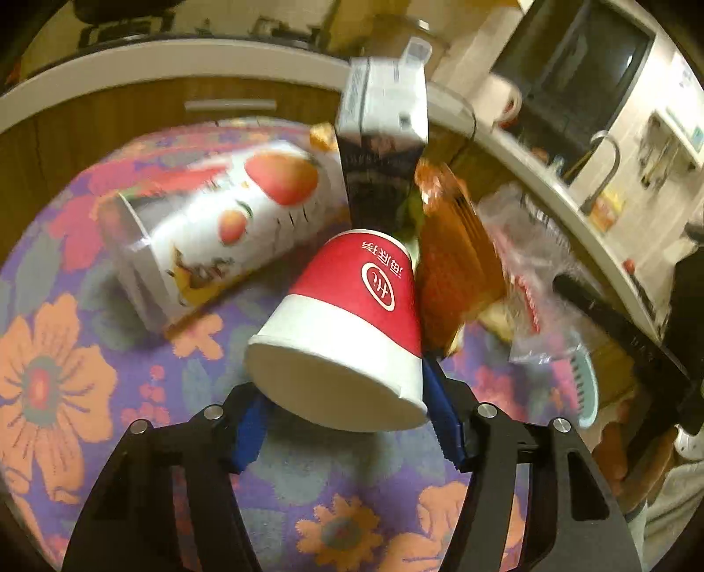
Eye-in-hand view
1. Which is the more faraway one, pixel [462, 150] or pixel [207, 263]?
pixel [462, 150]
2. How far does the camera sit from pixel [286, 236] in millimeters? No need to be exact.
136 mm
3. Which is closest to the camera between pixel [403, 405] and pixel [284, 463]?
pixel [403, 405]
